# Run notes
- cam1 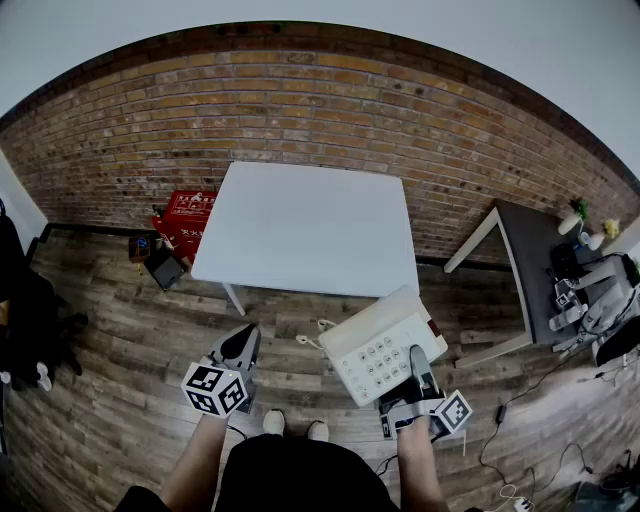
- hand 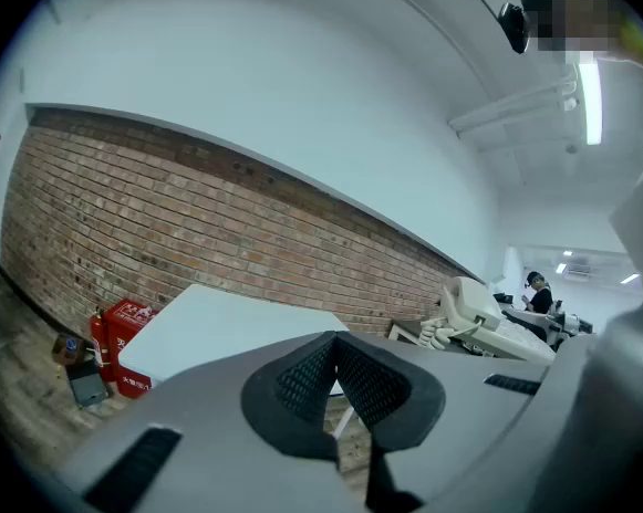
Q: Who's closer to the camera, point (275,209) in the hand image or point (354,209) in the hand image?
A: point (275,209) in the hand image
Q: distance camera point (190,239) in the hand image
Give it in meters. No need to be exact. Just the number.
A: 0.69
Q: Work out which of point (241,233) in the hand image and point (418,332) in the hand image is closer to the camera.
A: point (241,233) in the hand image
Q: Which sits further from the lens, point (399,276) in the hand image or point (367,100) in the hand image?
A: point (399,276) in the hand image
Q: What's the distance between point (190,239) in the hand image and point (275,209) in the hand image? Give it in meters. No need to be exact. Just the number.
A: 0.44
